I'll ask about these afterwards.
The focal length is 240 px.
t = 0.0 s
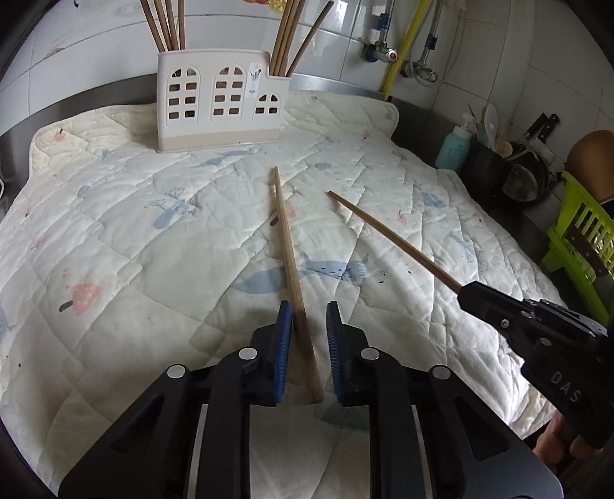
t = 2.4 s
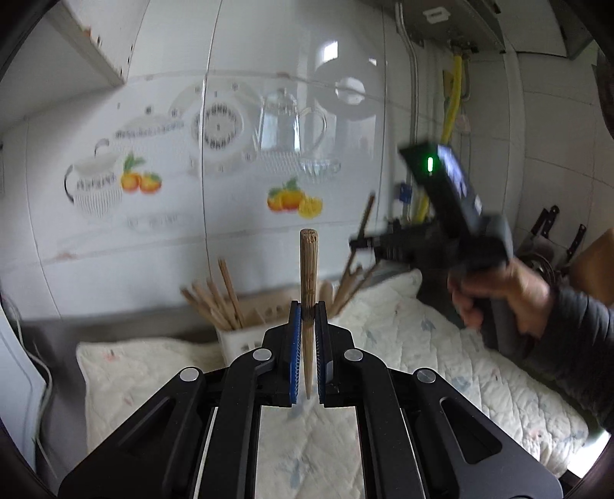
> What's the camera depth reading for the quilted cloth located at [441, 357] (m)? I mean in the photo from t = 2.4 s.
0.384 metres
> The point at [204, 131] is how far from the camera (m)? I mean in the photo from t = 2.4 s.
0.278 metres
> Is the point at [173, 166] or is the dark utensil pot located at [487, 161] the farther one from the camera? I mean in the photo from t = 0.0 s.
the dark utensil pot located at [487, 161]
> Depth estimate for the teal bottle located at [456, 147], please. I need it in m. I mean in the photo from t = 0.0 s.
0.427 metres
